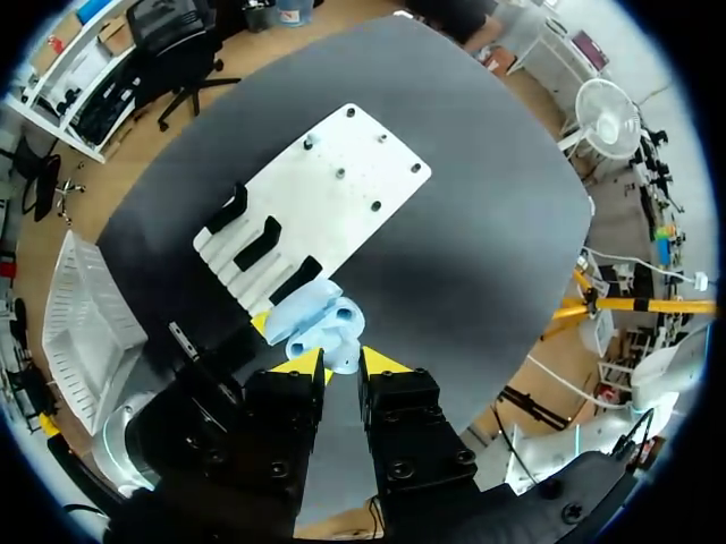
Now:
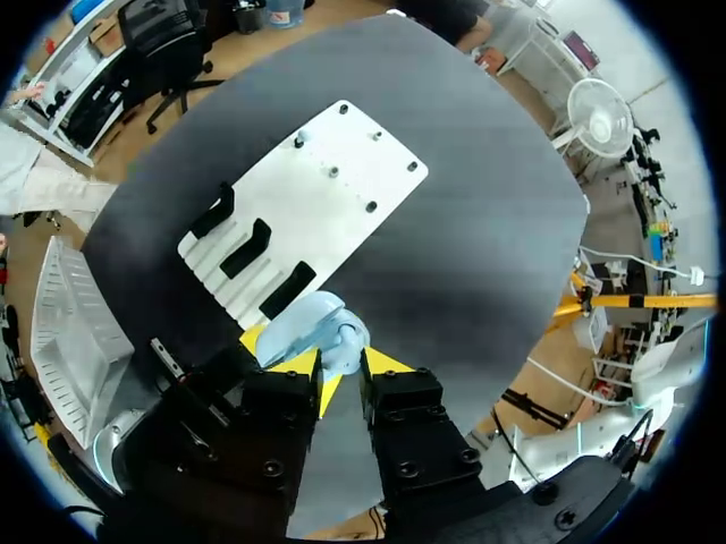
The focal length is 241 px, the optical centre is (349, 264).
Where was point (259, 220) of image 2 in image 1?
[270, 217]
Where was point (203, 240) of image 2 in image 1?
[217, 236]
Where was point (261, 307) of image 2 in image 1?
[271, 298]
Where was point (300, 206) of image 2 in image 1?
[308, 205]
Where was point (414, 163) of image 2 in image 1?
[418, 165]
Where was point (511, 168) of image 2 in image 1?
[514, 169]
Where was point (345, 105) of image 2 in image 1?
[352, 109]
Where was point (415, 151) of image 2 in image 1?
[419, 153]
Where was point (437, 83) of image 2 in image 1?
[442, 85]
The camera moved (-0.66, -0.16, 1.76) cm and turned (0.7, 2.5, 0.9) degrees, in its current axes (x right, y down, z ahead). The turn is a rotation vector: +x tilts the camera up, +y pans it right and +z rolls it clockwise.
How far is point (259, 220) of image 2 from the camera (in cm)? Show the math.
In image 1: (270, 217)
Lens distortion: small
Corrected for the turn = (270, 217) rotated by (-0.7, -2.5, -0.9) degrees = (258, 221)
Disparity in x = 258 - 259 = -1 px, too small to triangulate
Estimated depth ≈ 21.9 cm
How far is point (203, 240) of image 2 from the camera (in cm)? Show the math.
In image 1: (217, 236)
Lens distortion: too large to triangulate
Estimated depth ≈ 24.2 cm
